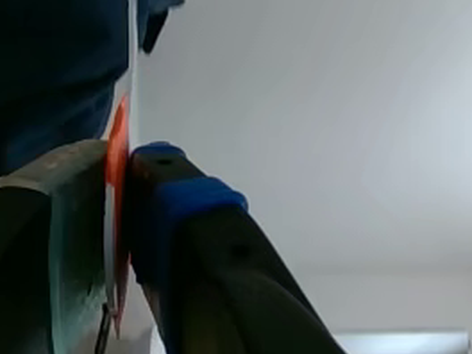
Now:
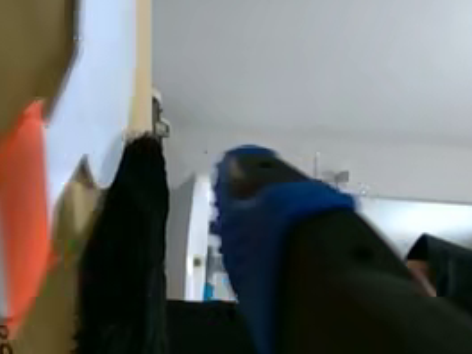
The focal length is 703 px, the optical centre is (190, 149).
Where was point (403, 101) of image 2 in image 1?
[351, 235]
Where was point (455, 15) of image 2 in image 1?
[387, 154]
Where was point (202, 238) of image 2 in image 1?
out of view
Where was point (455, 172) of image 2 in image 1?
[412, 299]
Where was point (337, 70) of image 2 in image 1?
[283, 211]
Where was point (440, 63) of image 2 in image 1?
[381, 198]
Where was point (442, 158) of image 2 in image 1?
[398, 286]
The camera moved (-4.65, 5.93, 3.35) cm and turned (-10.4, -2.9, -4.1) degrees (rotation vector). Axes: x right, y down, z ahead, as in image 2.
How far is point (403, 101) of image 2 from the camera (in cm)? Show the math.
In image 1: (351, 235)
Lens distortion: small
Without the rotation = (351, 235) rotated by (10.4, 2.9, 4.1) degrees = (386, 120)
Disparity in y = 120 - 101 = 19 px
Pixels from centre = 120 - 149 = -29 px
Depth = (focal length * move down - pixels from centre * move ahead) / disparity = (703 * 5.93 - (-29) * 3.35) / 19 = (4168.79 - (-97.15)) / 19 = 4265.94 / 19 = 224.5 cm
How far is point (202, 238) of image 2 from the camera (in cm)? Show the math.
In image 1: out of view, so can't triangulate
Estimated depth ≈ 242.8 cm
